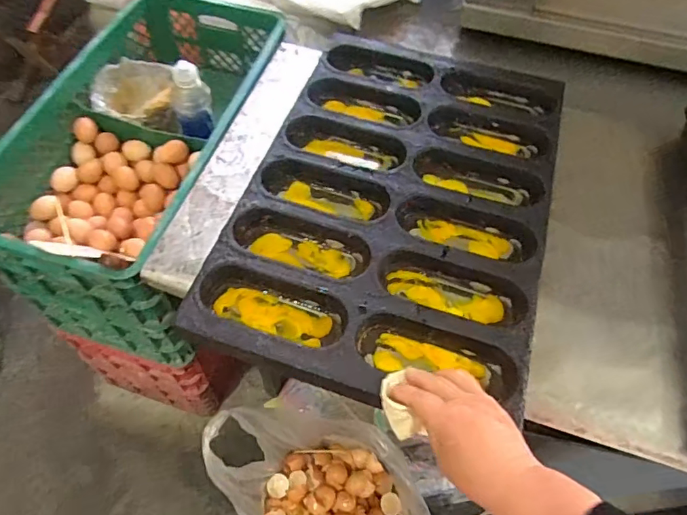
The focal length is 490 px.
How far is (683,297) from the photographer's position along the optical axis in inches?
27.83

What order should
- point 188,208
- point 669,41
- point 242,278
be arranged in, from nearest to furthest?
point 242,278, point 188,208, point 669,41

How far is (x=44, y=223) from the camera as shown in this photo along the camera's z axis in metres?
0.85

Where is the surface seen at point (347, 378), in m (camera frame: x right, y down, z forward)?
(0.004, 0.133, 0.545)

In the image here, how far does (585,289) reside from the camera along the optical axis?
67.0cm

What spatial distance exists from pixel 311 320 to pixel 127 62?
722mm

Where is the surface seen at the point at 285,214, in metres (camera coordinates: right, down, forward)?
(-0.080, -0.058, 0.664)

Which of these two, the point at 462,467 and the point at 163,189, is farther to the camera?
the point at 163,189

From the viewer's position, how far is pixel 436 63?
0.84 meters

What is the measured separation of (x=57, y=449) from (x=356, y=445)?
0.79 m

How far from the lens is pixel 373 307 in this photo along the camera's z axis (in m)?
0.59

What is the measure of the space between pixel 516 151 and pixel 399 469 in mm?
550

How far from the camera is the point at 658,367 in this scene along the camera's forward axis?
2.067ft

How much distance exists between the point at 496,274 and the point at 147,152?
2.229 feet

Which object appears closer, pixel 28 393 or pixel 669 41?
pixel 669 41

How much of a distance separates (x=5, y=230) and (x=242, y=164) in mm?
421

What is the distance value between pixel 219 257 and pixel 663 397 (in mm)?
562

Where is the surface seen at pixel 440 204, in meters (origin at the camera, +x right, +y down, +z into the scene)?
(0.132, -0.073, 0.690)

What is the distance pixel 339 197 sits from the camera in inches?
28.46

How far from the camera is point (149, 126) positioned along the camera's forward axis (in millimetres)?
950

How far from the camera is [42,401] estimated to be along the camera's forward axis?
126.4 cm

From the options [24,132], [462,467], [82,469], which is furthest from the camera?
[82,469]
